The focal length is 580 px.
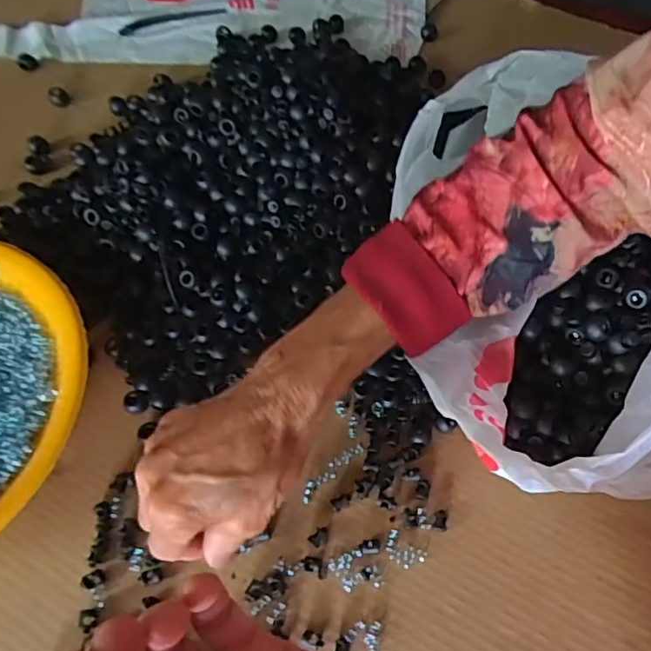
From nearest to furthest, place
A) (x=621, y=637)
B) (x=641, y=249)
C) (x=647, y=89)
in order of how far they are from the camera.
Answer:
(x=647, y=89), (x=621, y=637), (x=641, y=249)

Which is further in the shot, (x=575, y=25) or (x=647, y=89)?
(x=575, y=25)

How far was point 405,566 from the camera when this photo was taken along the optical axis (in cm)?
32.9

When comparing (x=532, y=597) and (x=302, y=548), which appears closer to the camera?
(x=532, y=597)

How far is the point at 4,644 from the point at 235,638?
0.202m

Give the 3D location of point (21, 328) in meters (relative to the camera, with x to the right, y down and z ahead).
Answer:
(-0.200, 0.004, 0.419)

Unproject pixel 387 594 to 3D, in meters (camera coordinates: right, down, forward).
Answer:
(0.036, 0.157, 0.326)

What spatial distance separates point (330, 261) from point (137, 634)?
0.290 m

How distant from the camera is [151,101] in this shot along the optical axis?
0.538m

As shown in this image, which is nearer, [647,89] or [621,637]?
[647,89]

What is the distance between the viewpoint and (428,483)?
351 millimetres

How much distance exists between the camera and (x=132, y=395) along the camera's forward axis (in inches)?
15.97

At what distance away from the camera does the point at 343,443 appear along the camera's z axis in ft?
1.233

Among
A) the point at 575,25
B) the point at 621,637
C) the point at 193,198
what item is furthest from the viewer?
the point at 575,25

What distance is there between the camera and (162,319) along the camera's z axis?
434 mm

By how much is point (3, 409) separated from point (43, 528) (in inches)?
3.04

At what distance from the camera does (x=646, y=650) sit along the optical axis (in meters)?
0.290

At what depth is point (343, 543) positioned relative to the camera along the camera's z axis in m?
0.344

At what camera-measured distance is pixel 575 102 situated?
10.58 inches

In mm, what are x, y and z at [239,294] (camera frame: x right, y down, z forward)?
(-58, -21, 423)

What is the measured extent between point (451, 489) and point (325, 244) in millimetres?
196

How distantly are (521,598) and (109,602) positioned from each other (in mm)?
239

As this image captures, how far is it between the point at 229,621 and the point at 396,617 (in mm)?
136
